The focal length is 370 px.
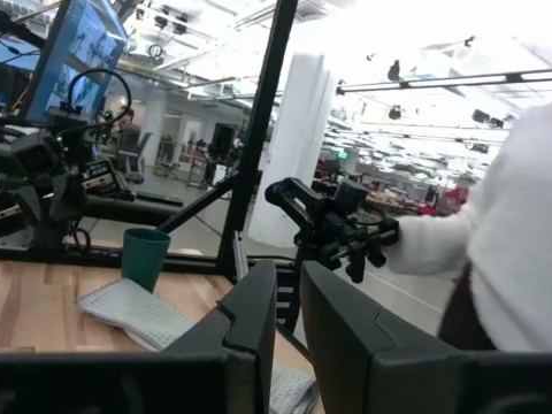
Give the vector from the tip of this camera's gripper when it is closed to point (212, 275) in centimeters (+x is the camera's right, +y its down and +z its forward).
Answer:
(-15.5, 14.1, 75.9)

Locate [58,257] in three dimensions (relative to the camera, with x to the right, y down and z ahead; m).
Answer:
(-0.422, 0.097, 0.693)

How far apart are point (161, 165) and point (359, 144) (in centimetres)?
274.7

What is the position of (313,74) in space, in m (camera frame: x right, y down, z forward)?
(0.398, -1.443, 4.084)

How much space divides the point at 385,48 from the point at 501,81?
4.657 feet

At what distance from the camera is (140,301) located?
582mm

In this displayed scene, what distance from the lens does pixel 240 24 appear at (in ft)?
16.635

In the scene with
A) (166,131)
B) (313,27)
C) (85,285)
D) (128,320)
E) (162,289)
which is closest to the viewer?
(128,320)

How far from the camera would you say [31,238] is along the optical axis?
0.685m

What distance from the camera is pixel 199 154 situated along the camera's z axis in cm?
496.7

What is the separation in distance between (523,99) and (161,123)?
460.8cm

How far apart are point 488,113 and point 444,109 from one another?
0.519 m

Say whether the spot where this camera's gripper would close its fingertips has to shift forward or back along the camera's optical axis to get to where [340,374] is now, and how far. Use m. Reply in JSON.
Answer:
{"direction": "back", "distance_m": 0.035}

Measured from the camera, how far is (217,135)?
16.660ft

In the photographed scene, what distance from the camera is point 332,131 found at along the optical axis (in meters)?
5.419

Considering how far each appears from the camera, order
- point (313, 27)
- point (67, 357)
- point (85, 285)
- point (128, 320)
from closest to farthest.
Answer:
point (67, 357) < point (128, 320) < point (85, 285) < point (313, 27)

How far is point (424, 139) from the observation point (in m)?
5.157

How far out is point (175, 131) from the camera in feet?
16.291

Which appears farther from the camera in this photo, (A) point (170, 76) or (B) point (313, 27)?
(A) point (170, 76)

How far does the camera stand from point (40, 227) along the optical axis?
676 mm

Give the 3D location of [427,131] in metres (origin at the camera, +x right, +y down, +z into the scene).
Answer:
(2.031, -1.017, 5.144)

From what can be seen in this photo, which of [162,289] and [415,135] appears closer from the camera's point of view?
[162,289]

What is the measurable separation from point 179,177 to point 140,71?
1.617 metres

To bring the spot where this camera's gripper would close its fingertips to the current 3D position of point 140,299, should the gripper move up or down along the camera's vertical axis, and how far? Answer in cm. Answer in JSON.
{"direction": "down", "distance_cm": 13.0}

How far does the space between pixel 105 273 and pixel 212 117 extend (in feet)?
15.204

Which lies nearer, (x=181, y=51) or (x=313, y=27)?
(x=313, y=27)

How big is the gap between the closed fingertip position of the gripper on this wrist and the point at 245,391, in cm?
6.7
